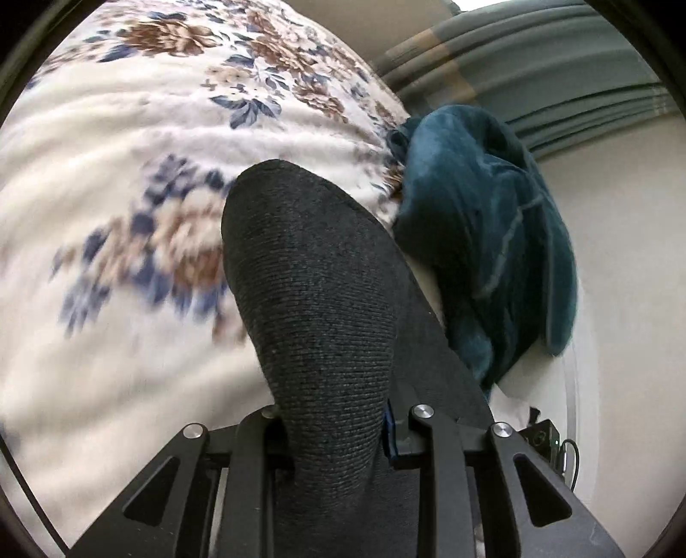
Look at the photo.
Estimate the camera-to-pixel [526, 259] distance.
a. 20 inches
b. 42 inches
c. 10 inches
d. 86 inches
a.

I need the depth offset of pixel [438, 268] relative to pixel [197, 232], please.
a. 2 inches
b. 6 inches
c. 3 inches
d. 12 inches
d.

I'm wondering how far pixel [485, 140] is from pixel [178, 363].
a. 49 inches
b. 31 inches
b.

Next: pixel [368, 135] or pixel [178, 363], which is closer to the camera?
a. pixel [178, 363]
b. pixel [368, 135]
a.

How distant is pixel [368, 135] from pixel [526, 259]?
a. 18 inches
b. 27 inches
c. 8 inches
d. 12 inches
a.

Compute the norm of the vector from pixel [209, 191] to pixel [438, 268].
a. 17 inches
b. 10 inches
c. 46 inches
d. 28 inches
a.

